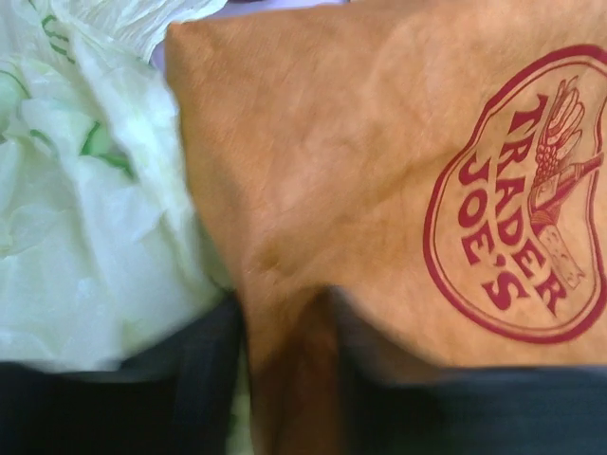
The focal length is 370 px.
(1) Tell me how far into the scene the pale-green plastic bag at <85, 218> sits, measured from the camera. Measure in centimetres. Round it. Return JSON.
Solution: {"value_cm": 12}
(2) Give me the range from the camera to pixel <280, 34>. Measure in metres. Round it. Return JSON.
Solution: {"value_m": 0.13}
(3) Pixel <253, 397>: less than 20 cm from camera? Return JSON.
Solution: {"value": true}
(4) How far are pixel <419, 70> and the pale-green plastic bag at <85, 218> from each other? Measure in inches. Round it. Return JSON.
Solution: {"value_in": 5}
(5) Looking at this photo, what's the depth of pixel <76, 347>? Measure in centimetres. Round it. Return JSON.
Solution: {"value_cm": 12}
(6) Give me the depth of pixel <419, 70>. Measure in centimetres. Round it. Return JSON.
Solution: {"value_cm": 15}
